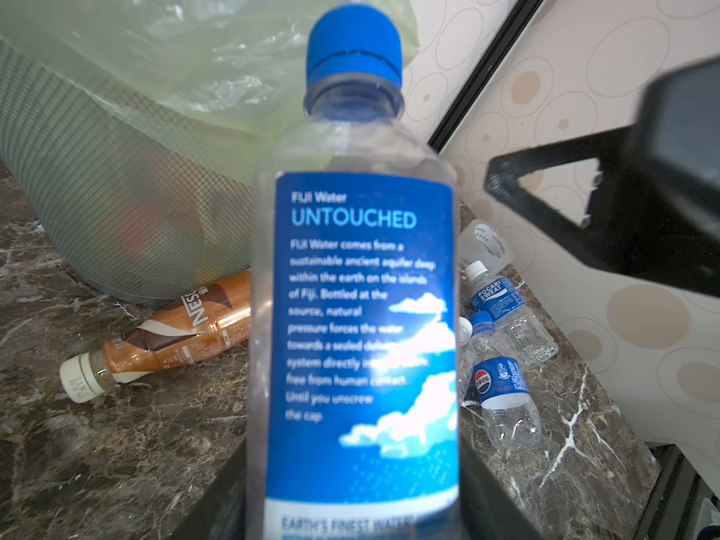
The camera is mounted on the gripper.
- What depth would a depth sensor at the camera report for pixel 592,420 (mm)? A rough figure will do. Digits only.
= 467
- What depth would a depth sensor at the camera report for pixel 562,241 (mm)? A rough figure will do. Digits only.
= 151
- What depth would a depth sensor at the camera report for pixel 651,362 (mm)? A rough figure will do. Digits only.
= 532
